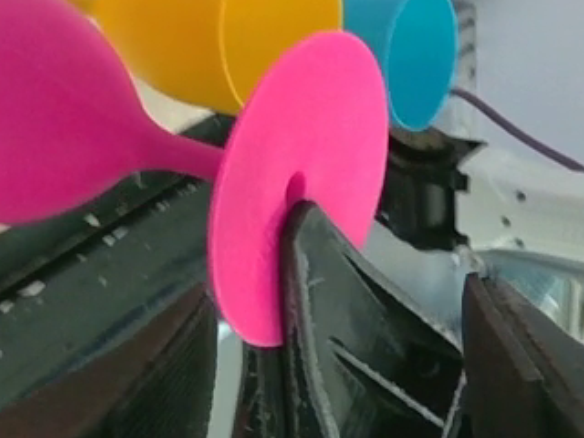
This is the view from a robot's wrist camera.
From the camera's viewpoint, the closer of pixel <249, 422> and pixel <183, 201> is pixel <249, 422>.
From the camera's viewpoint, the closer of pixel <176, 334> and pixel <271, 380> is pixel <176, 334>.
From the camera's viewpoint, the closer of pixel <508, 81> and pixel <172, 247> is pixel <172, 247>.
